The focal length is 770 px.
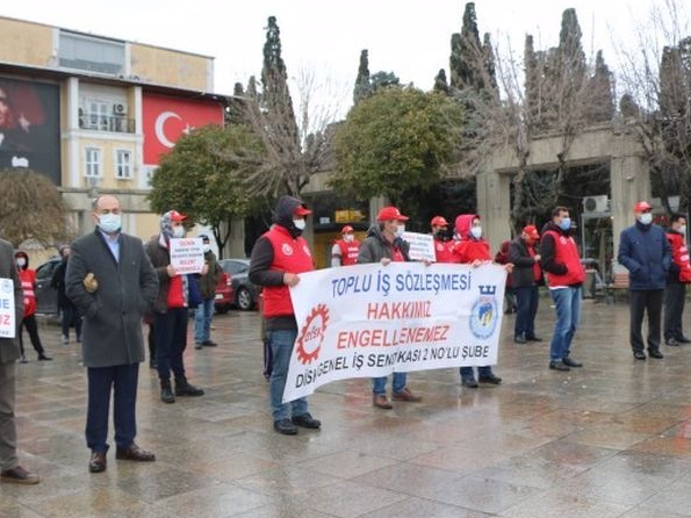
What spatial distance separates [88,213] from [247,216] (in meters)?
7.75

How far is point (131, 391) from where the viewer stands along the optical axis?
18.0ft

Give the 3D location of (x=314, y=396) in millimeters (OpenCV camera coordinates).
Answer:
(-328, 1435, 7982)

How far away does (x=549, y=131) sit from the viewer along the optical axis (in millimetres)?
23091

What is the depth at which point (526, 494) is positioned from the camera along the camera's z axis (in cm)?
468

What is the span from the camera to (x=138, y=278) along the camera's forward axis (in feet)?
18.4

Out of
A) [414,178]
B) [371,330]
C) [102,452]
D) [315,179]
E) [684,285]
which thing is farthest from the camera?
[315,179]

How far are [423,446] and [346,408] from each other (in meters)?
1.60

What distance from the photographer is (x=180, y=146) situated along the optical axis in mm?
30984

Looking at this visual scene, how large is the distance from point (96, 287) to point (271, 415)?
7.96 feet

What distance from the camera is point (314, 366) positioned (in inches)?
260

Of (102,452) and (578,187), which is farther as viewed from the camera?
(578,187)

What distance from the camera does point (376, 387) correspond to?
24.0 feet

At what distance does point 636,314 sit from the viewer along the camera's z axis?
988 cm

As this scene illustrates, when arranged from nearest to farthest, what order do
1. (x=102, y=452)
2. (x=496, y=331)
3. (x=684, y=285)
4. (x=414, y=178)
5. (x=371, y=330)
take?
(x=102, y=452), (x=371, y=330), (x=496, y=331), (x=684, y=285), (x=414, y=178)

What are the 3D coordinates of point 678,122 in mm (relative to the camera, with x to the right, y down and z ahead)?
(8264, -3386, 19371)

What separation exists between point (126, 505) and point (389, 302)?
11.2 feet

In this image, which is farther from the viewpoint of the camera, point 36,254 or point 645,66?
point 36,254

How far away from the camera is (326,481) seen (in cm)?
502

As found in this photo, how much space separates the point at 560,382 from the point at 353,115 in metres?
18.1

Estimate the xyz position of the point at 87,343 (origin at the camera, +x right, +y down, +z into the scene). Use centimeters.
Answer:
(-180, 59, 530)

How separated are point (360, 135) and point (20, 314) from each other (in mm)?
20125

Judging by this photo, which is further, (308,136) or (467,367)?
(308,136)
